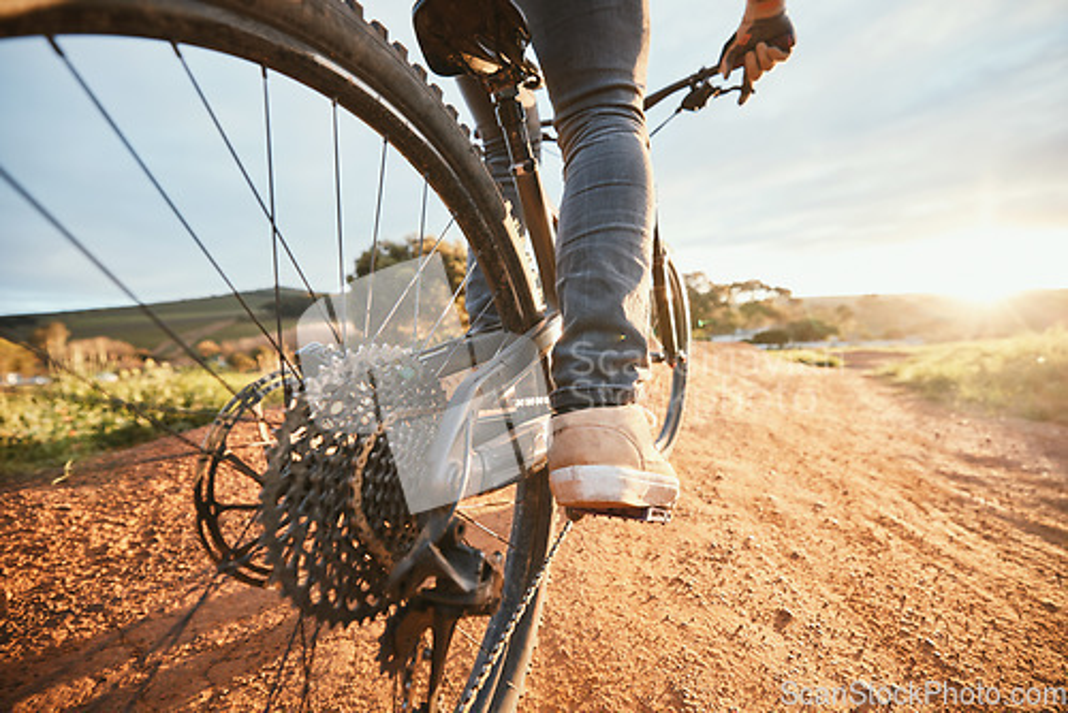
What width must the gripper clear to close on the sneaker, in inches? Round it. Tell me briefly. The span of the sneaker from edge to edge is 4 in.
Please report the distance between the lens and the bicycle spoke at (159, 186). Measure in inches. Round it. Tell me briefly. In this image, the depth of the bicycle spoke at (159, 186) is roughly 15 in.
